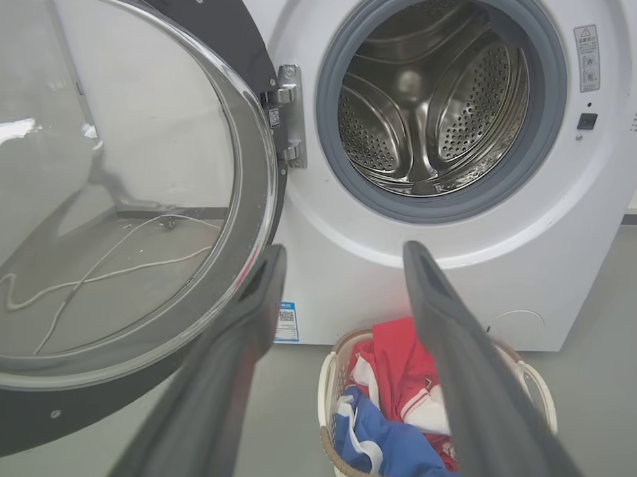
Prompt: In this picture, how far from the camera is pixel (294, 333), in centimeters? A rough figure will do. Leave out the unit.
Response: 68

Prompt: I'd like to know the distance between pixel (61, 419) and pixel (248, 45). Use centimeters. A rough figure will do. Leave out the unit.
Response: 41

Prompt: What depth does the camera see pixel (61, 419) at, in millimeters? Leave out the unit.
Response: 329

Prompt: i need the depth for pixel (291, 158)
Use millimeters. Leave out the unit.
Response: 474

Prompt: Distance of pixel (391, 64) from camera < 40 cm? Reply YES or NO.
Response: NO

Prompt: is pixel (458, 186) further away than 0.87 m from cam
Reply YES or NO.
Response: NO

